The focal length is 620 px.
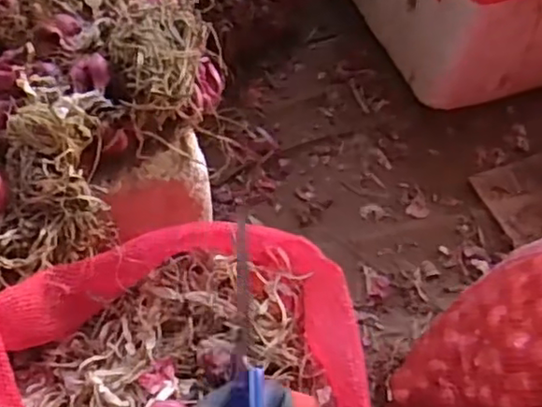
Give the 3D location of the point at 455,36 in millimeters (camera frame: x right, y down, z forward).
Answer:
(292, -270, 1028)

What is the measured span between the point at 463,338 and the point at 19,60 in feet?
1.911

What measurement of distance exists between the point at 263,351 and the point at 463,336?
31.9 cm

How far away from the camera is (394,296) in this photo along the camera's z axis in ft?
3.266

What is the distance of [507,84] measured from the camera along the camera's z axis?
3.917 ft

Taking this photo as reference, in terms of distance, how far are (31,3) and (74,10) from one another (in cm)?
8.1

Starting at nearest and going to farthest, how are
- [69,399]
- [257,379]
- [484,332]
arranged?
1. [257,379]
2. [69,399]
3. [484,332]

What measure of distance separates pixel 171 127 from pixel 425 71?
640mm

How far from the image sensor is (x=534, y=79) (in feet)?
3.992

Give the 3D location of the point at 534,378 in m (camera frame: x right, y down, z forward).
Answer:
(0.242, 0.161, 0.615)

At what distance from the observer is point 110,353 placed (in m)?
0.562

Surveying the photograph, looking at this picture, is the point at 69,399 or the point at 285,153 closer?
the point at 69,399

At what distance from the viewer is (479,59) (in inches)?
42.39

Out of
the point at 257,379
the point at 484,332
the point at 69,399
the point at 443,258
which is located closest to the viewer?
the point at 257,379

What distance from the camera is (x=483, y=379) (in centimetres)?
69.5

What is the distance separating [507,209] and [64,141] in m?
0.812

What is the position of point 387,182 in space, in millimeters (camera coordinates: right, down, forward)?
(198, -38, 1116)

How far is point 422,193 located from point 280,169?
25.0 cm

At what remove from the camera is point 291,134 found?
3.744 ft

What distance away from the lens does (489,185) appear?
3.740ft

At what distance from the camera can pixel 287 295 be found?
1.872 ft

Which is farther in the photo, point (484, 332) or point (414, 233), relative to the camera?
point (414, 233)
